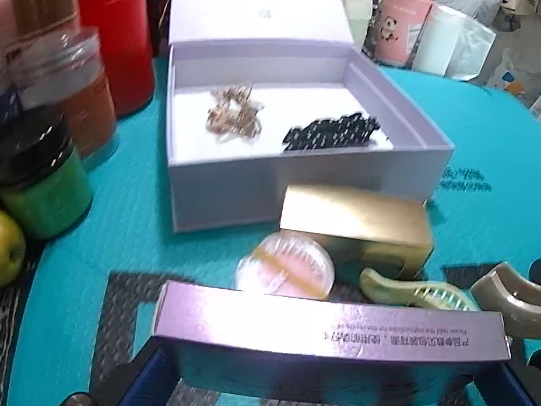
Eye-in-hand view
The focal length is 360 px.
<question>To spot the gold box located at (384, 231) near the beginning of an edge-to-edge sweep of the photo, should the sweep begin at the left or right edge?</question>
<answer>right</answer>
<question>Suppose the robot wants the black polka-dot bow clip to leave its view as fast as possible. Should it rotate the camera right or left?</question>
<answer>left</answer>
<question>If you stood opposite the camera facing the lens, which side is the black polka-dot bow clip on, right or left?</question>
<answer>left</answer>
